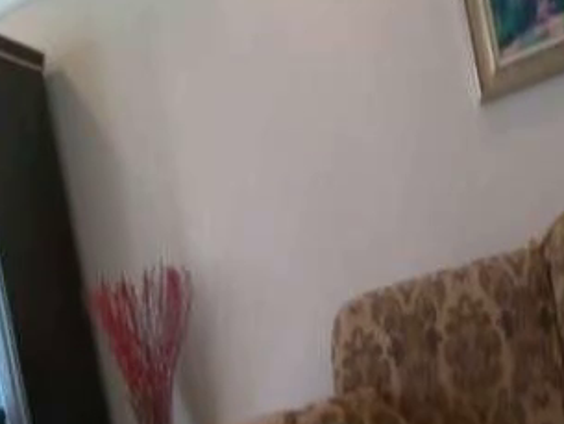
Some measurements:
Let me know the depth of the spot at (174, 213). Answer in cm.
The camera is 263.7 centimeters from the spot at (174, 213).
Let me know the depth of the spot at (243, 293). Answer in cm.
The camera is 248.3 centimeters from the spot at (243, 293).
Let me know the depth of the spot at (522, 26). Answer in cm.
The camera is 207.7 centimeters from the spot at (522, 26).
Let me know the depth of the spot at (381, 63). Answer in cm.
The camera is 229.1 centimeters from the spot at (381, 63).
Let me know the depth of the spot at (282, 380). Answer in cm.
The camera is 238.5 centimeters from the spot at (282, 380).
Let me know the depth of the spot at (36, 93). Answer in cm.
The camera is 282.6 centimeters from the spot at (36, 93).
